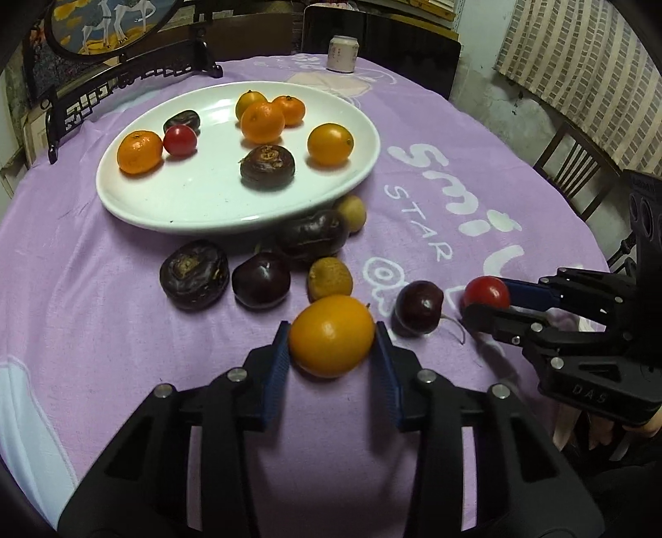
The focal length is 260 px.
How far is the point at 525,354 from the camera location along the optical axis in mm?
95

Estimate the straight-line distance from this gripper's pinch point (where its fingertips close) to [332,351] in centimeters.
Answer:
3.3

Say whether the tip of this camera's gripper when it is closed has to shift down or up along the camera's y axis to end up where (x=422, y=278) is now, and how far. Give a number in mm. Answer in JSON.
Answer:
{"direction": "up", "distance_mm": 25}

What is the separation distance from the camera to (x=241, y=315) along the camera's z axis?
128mm

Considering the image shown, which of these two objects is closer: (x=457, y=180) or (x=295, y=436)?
(x=295, y=436)

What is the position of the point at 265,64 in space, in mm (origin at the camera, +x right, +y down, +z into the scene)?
(-151, -457, 440)

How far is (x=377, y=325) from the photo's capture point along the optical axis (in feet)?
0.39

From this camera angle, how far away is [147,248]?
0.14 metres

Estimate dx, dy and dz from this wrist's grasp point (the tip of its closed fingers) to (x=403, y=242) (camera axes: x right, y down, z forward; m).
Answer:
(0.051, -0.049, 0.044)

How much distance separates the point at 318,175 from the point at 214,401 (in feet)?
0.57

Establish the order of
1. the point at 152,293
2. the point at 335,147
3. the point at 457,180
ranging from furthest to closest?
the point at 457,180, the point at 335,147, the point at 152,293

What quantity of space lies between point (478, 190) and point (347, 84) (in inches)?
12.13

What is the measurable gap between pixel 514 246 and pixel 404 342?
15.5 cm

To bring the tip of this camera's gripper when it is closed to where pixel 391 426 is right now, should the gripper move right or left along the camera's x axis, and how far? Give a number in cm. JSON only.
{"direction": "right", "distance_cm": 3.0}

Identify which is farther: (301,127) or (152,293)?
(301,127)

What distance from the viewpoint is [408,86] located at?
1.393 feet

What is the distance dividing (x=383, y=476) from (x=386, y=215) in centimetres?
17.2

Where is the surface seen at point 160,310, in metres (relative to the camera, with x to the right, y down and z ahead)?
(-0.097, 0.027, 0.120)

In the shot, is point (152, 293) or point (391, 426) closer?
point (391, 426)

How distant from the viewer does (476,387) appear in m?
0.12

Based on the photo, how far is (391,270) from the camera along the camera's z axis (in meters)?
0.16

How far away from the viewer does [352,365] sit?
0.339ft

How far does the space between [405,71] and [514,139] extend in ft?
2.41

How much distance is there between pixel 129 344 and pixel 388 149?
11.14 inches

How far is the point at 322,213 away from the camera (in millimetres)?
136

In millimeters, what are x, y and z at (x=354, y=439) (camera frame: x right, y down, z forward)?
(11, 83, 99)

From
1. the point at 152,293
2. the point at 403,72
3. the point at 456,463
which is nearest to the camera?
the point at 456,463
